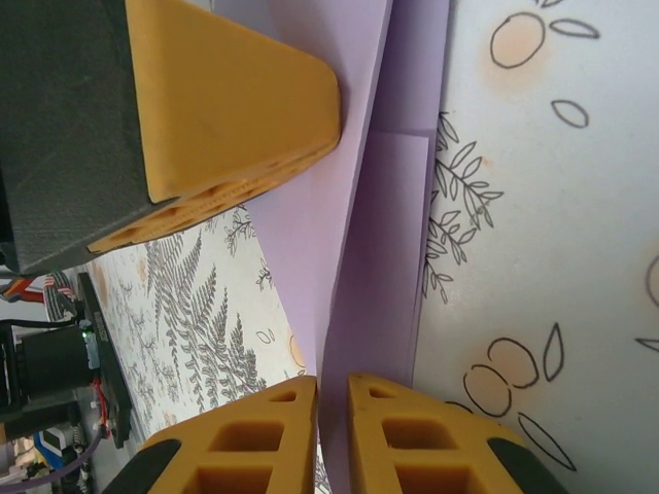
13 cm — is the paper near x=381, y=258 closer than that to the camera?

Yes.

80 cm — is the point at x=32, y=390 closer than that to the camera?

Yes.

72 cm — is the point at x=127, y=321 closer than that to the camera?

Yes.

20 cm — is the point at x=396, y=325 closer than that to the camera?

Yes.

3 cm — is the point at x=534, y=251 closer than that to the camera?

No.

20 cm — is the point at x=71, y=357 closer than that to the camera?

No.

